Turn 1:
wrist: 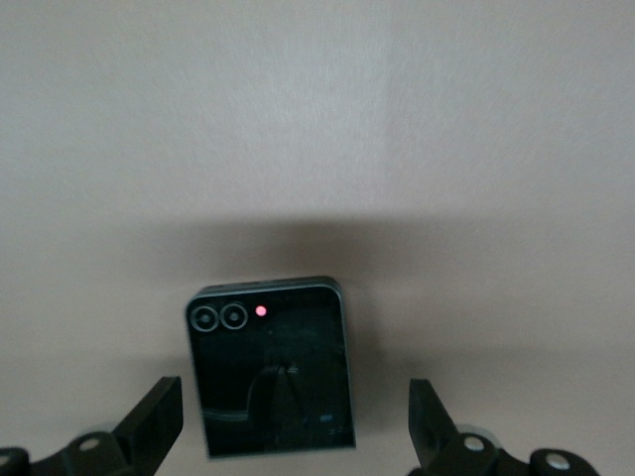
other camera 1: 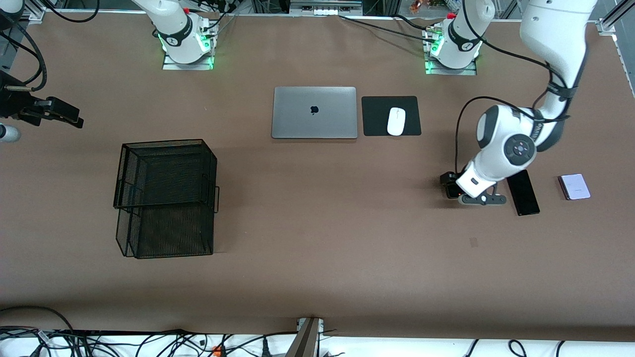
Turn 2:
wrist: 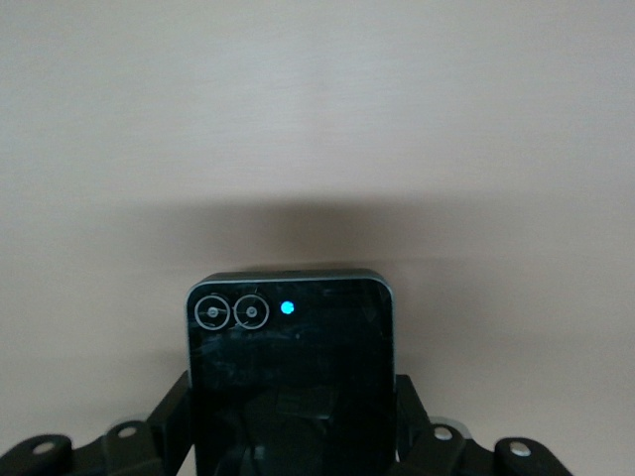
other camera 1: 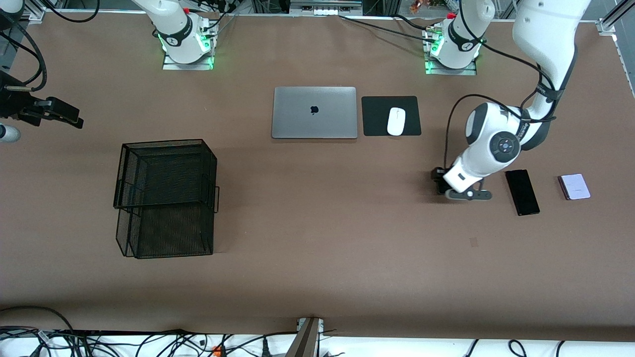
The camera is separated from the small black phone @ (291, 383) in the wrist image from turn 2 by 5.2 inches.
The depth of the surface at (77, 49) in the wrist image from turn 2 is 6.1 inches.
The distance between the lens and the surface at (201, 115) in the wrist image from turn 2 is 6.4 inches.
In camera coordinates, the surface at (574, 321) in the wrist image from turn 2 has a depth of 7.2 inches.
